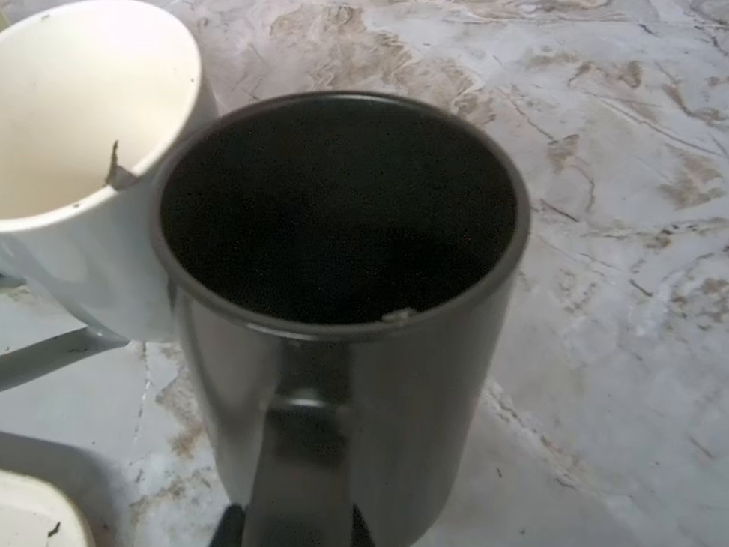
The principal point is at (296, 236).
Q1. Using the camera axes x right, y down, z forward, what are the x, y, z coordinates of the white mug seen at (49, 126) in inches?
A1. (-3.2, -1.4, 6.7)

